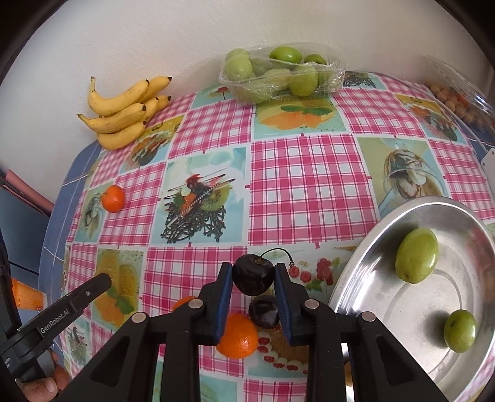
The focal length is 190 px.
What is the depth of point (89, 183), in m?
0.312
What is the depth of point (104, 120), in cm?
27.2
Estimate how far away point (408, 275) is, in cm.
10.1
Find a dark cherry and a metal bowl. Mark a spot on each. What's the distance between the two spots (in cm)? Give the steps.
Dark cherry: pixel (253, 274), depth ≈ 11.4 cm
Metal bowl: pixel (370, 288), depth ≈ 12.6 cm
Gap in the image plane ≈ 9.9 cm
Depth gap = 12.6 − 11.4 = 1.2 cm
Straight-line distance = √(gap in the image plane² + depth gap²) = √(9.9² + 1.2²) = 10.0 cm
